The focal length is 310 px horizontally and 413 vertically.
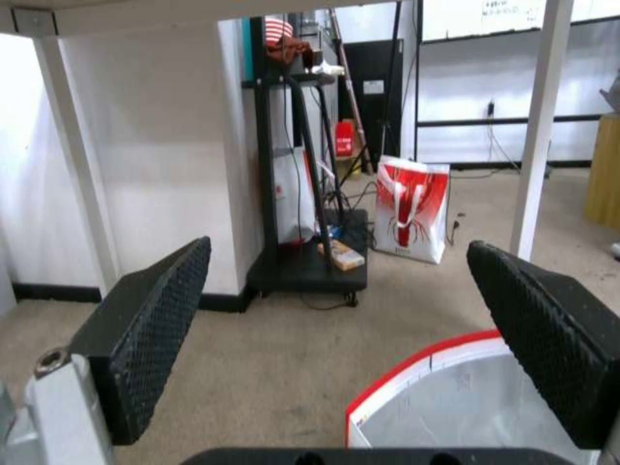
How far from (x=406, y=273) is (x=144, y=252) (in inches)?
36.63

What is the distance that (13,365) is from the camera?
865 millimetres

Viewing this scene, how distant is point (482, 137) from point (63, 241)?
9.283 feet

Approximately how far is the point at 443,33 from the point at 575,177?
1249 mm

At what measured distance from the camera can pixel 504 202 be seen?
1904 millimetres

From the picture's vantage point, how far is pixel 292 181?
111.8 centimetres

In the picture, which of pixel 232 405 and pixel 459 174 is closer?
pixel 232 405

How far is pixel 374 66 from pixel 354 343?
2131 millimetres

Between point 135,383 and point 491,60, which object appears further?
point 491,60

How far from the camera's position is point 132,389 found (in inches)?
2.64

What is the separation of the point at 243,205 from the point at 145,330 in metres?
0.974

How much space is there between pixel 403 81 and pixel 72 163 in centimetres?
238.5

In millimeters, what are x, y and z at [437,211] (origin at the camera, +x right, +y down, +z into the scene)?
(476, -68, 1202)

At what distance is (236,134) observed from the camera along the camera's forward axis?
3.140 feet

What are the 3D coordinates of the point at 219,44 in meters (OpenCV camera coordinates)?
(-0.253, -0.391, 0.855)

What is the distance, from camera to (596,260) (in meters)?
1.246

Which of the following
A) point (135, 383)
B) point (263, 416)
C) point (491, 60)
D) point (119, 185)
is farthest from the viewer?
point (491, 60)

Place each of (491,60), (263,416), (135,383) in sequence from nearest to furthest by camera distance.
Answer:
1. (135,383)
2. (263,416)
3. (491,60)

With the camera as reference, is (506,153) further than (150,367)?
Yes

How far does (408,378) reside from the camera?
0.342 m

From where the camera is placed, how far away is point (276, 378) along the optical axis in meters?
0.780

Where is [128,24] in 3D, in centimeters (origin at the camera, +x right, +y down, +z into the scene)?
(-42.6, -36.4, 71.8)

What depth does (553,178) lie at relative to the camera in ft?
7.628
